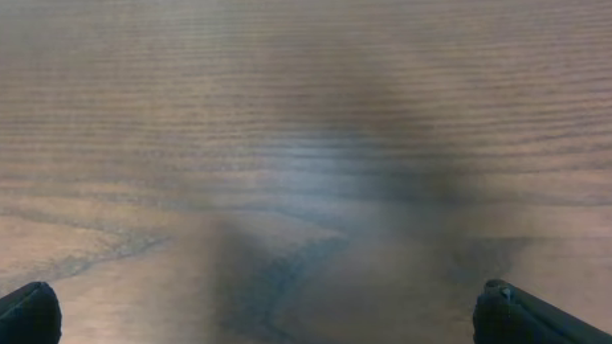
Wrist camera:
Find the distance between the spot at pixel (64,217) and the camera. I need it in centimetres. Looks like 19.0 cm.
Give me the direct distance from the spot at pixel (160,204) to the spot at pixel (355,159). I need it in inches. They're about 3.7 in apart.
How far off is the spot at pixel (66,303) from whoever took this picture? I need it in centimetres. About 17.3 cm from the camera.
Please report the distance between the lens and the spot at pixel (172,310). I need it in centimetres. Around 17.5 cm.
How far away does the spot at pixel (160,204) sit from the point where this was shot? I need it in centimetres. Somewhere near 19.5 cm.
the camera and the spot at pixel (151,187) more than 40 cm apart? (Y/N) N
